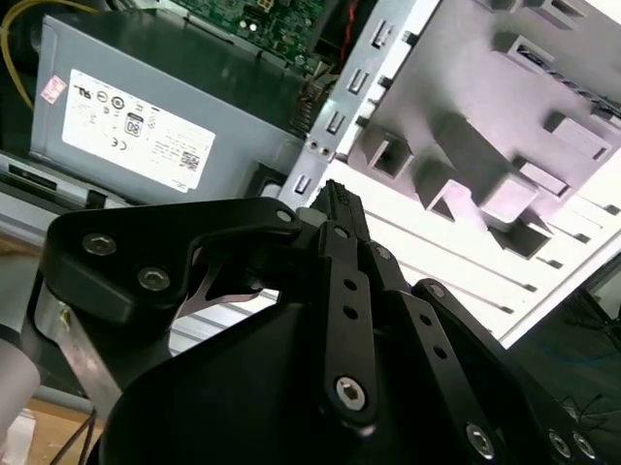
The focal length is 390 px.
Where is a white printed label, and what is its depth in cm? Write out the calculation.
Position in the image: (111, 125)
Edge pixels: (66, 104), (205, 163)
Size in pixels = sqrt((205 - 66)^2 + (163 - 104)^2) = 151 px
Physical size: about 7.8 cm
Distance = focal length * physical size / size in pixels = 390 * 7.8 / 151 = 20.1 cm
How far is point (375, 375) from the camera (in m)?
0.072
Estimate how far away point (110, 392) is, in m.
0.068
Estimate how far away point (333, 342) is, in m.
0.074
